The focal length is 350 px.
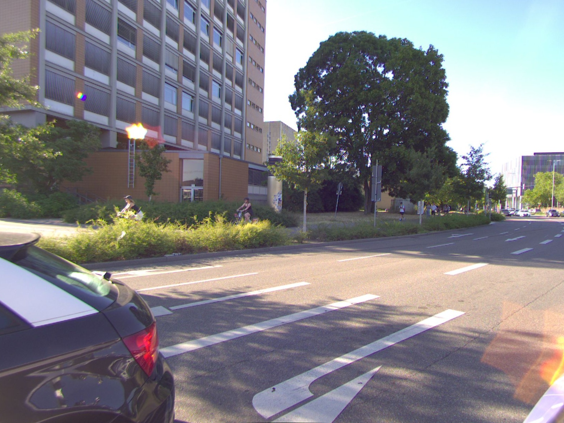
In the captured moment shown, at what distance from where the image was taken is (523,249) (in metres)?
13.1

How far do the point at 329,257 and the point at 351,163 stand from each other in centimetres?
2470

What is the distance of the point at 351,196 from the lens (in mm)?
47877

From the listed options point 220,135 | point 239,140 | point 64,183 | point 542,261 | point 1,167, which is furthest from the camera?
point 239,140

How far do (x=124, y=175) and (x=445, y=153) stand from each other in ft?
96.5

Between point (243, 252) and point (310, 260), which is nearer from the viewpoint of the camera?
point (310, 260)

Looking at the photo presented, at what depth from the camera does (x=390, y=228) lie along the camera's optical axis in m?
19.1

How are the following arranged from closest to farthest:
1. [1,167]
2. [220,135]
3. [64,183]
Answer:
1. [1,167]
2. [64,183]
3. [220,135]

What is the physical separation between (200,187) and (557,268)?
893 inches

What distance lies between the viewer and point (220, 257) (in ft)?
34.1

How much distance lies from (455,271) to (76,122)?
2661cm

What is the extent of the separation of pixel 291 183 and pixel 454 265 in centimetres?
765

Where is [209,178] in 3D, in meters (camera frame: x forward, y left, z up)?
(26.85, 5.51, 2.40)

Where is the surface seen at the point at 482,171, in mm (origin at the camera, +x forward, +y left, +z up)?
(30244, -17486, 3310)

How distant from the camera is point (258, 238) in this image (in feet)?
40.8

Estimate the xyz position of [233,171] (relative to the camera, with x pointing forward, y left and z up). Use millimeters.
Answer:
(29932, 4154, 3323)

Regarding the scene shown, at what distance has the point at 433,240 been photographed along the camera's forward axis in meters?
16.5

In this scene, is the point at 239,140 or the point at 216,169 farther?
the point at 239,140

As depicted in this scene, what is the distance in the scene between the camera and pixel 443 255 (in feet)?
37.3

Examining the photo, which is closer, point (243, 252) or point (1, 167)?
point (243, 252)

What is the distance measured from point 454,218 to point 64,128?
29.4m

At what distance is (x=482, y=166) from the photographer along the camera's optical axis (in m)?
30.9

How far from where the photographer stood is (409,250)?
12.6 m
